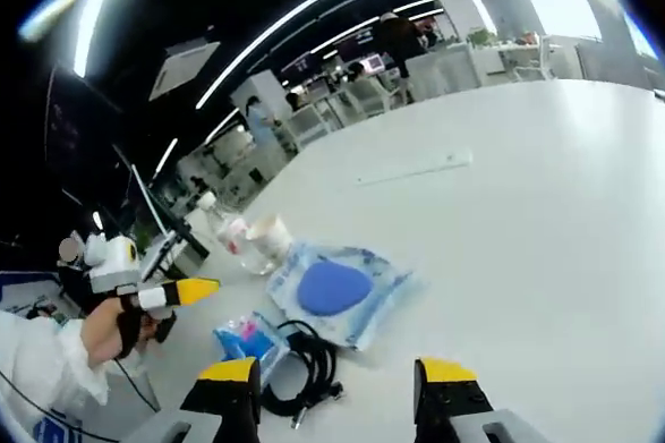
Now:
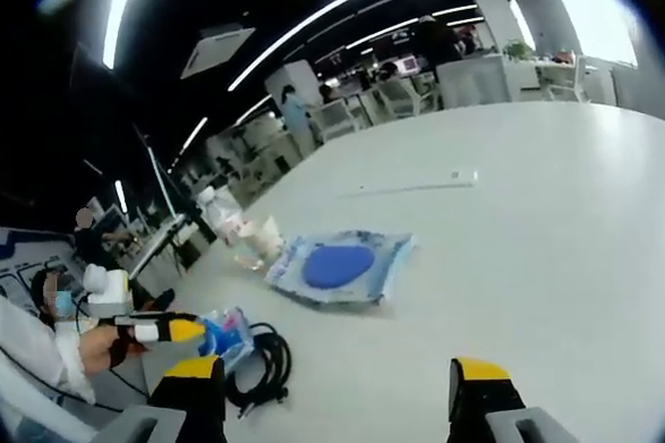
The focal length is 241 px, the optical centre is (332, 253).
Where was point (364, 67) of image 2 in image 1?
[327, 71]
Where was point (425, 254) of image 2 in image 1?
[442, 229]
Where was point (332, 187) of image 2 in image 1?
[326, 185]
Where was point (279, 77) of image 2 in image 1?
[244, 90]
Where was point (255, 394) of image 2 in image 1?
[303, 397]
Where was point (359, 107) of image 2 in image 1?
[329, 110]
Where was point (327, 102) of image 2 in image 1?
[297, 109]
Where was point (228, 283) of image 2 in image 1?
[235, 293]
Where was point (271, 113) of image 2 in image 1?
[240, 127]
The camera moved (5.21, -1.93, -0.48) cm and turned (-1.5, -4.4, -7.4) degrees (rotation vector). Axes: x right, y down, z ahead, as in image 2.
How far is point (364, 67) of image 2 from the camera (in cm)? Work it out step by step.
Same point in image 1: (327, 71)
Lens distortion: too large to triangulate
Depth ≈ 263.4 cm
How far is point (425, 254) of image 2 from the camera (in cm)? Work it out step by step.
Same point in image 1: (442, 229)
Lens distortion: too large to triangulate
Depth ≈ 27.1 cm
